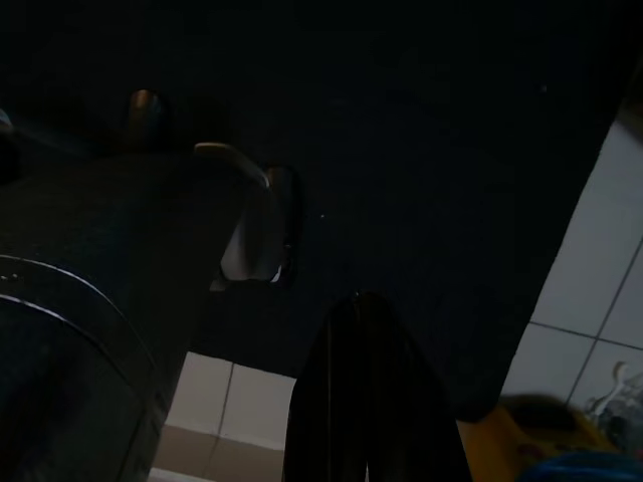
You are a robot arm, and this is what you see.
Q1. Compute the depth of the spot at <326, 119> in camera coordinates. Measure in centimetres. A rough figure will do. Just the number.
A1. 61

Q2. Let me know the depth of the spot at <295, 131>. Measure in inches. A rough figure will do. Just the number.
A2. 24

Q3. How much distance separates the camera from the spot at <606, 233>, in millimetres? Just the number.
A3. 649

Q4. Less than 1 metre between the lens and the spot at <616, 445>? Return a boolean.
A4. True

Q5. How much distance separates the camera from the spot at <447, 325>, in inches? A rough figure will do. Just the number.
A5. 27

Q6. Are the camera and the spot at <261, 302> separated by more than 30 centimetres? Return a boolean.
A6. True

